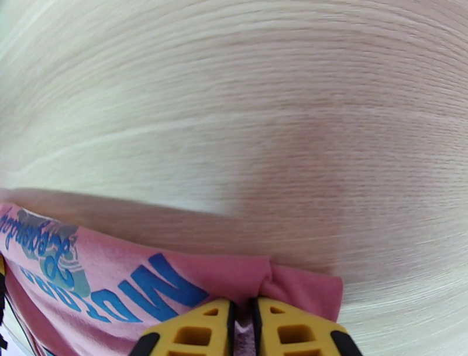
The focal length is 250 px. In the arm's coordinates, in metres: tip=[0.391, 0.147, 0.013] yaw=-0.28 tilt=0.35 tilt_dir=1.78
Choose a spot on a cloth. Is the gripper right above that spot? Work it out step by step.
Cloth: pixel (86, 290)
Where the gripper would land: (247, 306)
Gap right in the picture: about -0.076 m
Gap up in the picture: about -0.001 m
Picture right, in the arm's axes = (cos(yaw), sin(yaw)) = (cos(-0.28), sin(-0.28)) = (0.961, -0.276)
Picture up, in the arm's axes = (-sin(yaw), cos(yaw)) = (0.276, 0.961)
Move = gap right * picture right + gap up * picture up = -0.076 * (0.961, -0.276) + (-0.001) * (0.276, 0.961) = (-0.073, 0.020) m
Goal = tip + move = (0.391, 0.147) + (-0.073, 0.020) = (0.318, 0.167) m
Length of the move = sqrt((-0.073)^2 + 0.020^2) = 0.076 m
Lined up (within 0.02 m)? 0.076 >= 0.02, so no
